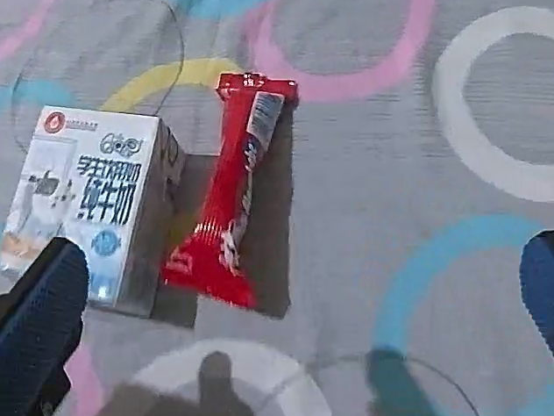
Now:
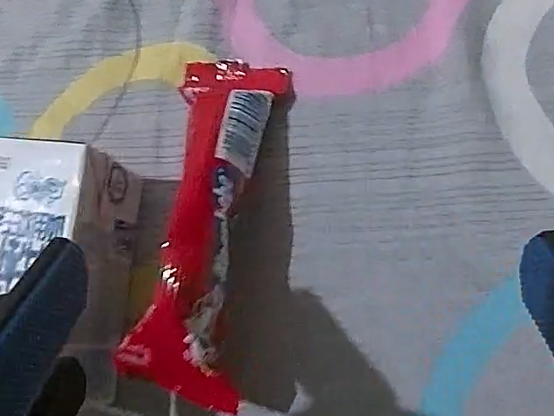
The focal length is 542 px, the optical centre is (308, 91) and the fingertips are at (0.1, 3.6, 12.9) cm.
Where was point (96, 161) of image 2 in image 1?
[163, 132]
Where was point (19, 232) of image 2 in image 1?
[102, 174]
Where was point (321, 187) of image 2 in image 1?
[314, 162]
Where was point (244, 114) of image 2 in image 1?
[265, 107]
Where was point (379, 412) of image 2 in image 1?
[349, 320]
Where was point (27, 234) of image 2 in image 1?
[109, 176]
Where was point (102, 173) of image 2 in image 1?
[164, 141]
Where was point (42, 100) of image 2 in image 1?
[104, 92]
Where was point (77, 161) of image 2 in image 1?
[152, 129]
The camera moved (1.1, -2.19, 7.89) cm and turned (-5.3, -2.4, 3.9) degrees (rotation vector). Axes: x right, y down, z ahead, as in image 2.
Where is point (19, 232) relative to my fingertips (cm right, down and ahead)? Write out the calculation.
In image 1: (102, 174)
Lens distortion: too large to triangulate
Estimated depth ≈ 14.3 cm
Right of the camera ≈ -8.7 cm
Down from the camera ≈ 4.2 cm
Offset = (right, down, depth) - fingertips = (-8.7, 4.2, 14.3) - (0.1, 3.6, 12.9) = (-8.8, 0.6, 1.4) cm
Between the fingers? no
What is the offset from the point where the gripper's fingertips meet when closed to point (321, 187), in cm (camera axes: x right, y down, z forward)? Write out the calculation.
In image 1: (314, 162)
Lens distortion: small
Corrected for the turn = (314, 162) rotated by (5.3, 2.4, -3.9) degrees = (340, 110)
Shift in y = 110 - 187 = -77 px
Pixels from centre = 110 - 91 = 19 px
Depth = (focal length · move down - pixels from centre · move ahead) / shift = (542 · (-2.19) - 19 · 7.89) / (-77) = (-1186.98 - 149.91) / (-77) = -1336.89 / (-77) = 17.4 cm
Right of the camera = (x - centre x) · depth / focal length = (321 - 308) · 17.4 / 542 = 0.4 cm
Down from the camera = (y - centre y) · depth / focal length = (187 - 91) · 17.4 / 542 = 3.1 cm
Offset = (right, down, depth) - fingertips = (0.4, 3.1, 17.4) - (0.1, 3.6, 12.9) = (0.3, -0.5, 4.5) cm
Between the fingers? no
